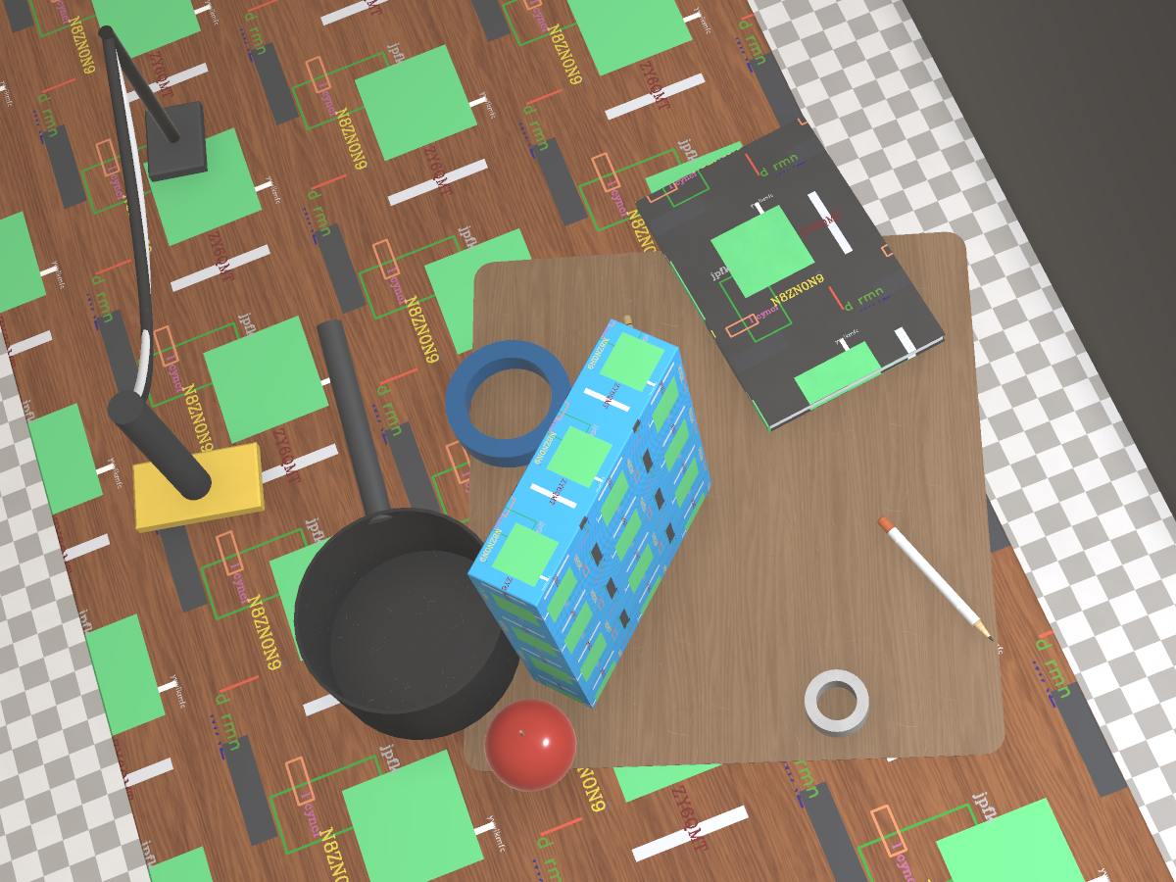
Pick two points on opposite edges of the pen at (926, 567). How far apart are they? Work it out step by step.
Real size ≈ 13.4 cm
Endpoints: (880, 518), (993, 640)
Size in pixels = √((993 - 880)² + (640 - 518)²) = 166 px
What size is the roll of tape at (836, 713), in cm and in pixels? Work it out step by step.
Real size ≈ 5.4 cm
Endpoints: (836, 669), (836, 737)
Size in pixels = 737 - 669 = 68 px
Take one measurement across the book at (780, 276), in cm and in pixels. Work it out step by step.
Real size ≈ 17.1 cm
Endpoints: (703, 322), (872, 222)
Size in pixels = √((872 - 703)² + (322 - 222)²) = 196 px
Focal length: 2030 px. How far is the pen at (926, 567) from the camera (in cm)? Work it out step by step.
Depth = focal length × real size / size in pixels = 2030 × 13.4 / 166 = 163.9 cm
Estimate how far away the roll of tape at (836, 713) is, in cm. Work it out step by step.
Depth = focal length × real size / size in pixels = 2030 × 5.4 / 68 = 161.2 cm
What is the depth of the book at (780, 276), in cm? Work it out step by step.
Depth = focal length × real size / size in pixels = 2030 × 17.1 / 196 = 177.1 cm
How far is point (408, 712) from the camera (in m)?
1.563
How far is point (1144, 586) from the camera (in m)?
2.251
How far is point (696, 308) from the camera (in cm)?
175.6
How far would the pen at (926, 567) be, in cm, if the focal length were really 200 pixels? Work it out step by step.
Depth = focal length × real size / size in pixels = 200 × 13.4 / 166 = 16.1 cm
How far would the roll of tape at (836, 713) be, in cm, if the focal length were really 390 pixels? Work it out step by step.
Depth = focal length × real size / size in pixels = 390 × 5.4 / 68 = 31.0 cm
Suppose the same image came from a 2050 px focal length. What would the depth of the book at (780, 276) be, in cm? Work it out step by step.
Depth = focal length × real size / size in pixels = 2050 × 17.1 / 196 = 178.9 cm
